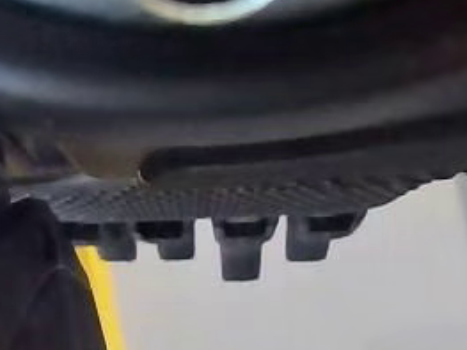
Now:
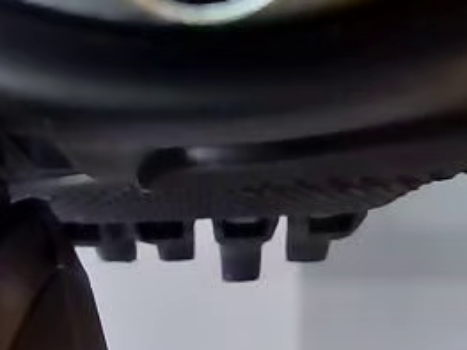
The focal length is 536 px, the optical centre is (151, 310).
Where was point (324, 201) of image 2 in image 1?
on the gripper
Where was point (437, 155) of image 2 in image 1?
on the gripper
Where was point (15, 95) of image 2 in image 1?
on the gripper
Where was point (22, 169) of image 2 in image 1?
on the gripper
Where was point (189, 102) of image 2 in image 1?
on the gripper
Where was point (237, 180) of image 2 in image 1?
on the gripper
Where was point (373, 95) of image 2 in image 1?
on the gripper
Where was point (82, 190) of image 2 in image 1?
on the gripper
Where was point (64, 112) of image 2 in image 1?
on the gripper
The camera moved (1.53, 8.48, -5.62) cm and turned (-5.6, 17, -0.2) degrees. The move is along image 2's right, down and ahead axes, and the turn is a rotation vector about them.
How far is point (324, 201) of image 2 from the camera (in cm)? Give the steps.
In image 1: it moves with the camera, so can't triangulate
Depth: about 7.7 cm
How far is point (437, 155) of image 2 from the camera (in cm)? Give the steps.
In image 1: it moves with the camera, so can't triangulate
Depth: about 6.0 cm
